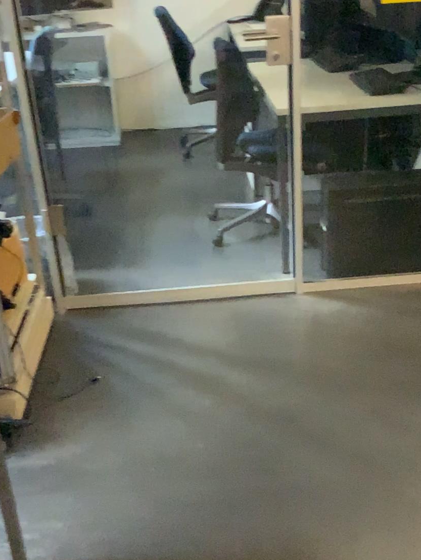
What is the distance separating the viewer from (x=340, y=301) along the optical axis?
337 centimetres

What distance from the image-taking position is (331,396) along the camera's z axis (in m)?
2.69

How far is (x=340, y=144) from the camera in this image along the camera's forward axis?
13.7 feet

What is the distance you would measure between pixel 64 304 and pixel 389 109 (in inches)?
63.8

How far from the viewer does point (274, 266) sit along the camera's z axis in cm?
373

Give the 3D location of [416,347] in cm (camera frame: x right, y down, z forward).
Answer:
(75, 24, 295)

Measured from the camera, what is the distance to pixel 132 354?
10.0 feet

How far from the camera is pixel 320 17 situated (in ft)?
14.2

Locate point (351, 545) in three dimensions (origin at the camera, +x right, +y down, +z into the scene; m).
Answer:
(0.36, 0.68, 2.02)

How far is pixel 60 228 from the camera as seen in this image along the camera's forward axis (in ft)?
13.0

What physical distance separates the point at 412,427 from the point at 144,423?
2.79ft

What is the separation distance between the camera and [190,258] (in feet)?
12.9

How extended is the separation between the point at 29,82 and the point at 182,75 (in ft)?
3.24

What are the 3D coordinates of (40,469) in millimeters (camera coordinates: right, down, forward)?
(-504, 563, 2412)

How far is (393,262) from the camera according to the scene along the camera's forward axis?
3.50 metres
